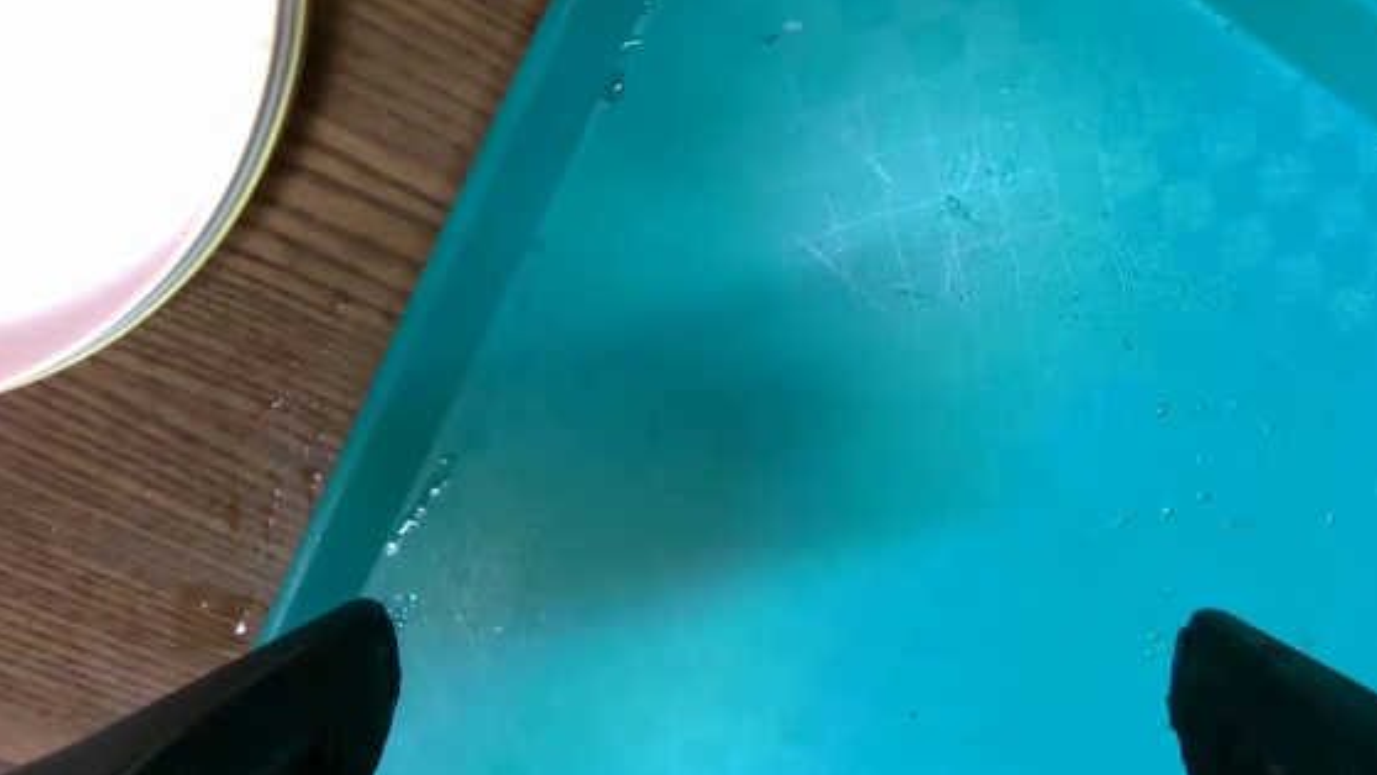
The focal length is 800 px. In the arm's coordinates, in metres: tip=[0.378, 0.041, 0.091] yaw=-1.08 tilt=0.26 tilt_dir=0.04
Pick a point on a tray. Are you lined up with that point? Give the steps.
Tray: at (988, 331)
Where the gripper would land: (736, 414)
Offset right in the image ≈ 0.060 m
Offset up in the image ≈ 0.019 m
Image right, in the arm's axes = (cos(yaw), sin(yaw)) = (cos(-1.08), sin(-1.08)) = (0.471, -0.882)
Image up, in the arm's axes = (-sin(yaw), cos(yaw)) = (0.882, 0.471)
Move = offset right × image right + offset up × image up = 0.060 × (0.471, -0.882) + 0.019 × (0.882, 0.471) = (0.045, -0.044) m
Goal = tip + move = (0.378, 0.041) + (0.045, -0.044) = (0.423, -0.003) m
Length of the move = √(0.045² + (-0.044)²) = 0.063 m
Lined up (within 0.02 m)? 0.063 ≥ 0.02, so no
